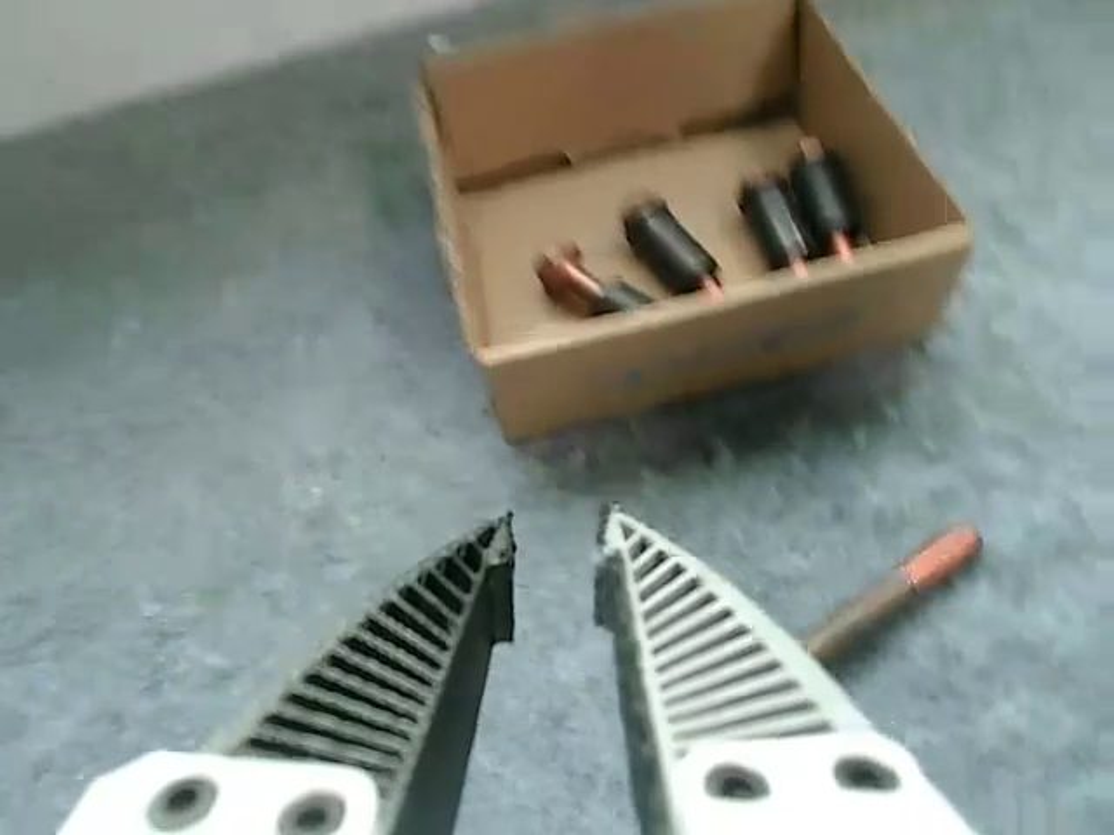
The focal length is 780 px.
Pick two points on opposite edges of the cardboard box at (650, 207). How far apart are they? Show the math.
Physical size ≈ 15.9 cm
Edge pixels: (443, 255), (914, 148)
Size in the image = √((914 - 443)² + (255 - 148)²) = 483 px
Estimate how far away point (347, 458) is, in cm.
27.8
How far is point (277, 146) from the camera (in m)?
0.378
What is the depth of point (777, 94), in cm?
33.3
